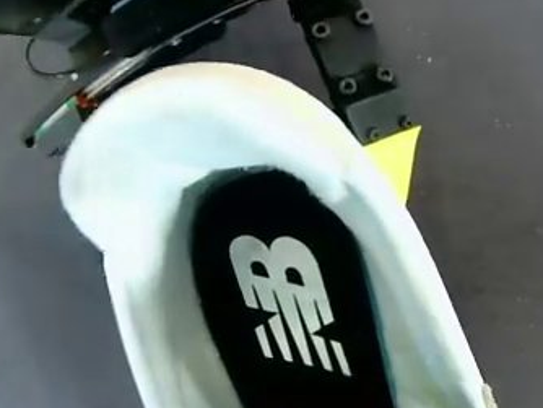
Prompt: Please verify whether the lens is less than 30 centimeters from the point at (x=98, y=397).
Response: Yes.

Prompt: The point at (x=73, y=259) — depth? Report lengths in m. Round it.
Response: 0.18

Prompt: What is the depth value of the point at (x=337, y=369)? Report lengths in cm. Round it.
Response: 10

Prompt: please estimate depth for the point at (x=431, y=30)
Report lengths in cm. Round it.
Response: 16

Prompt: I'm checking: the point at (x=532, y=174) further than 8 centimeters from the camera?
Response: Yes.

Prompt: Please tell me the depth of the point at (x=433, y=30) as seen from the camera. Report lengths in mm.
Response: 162

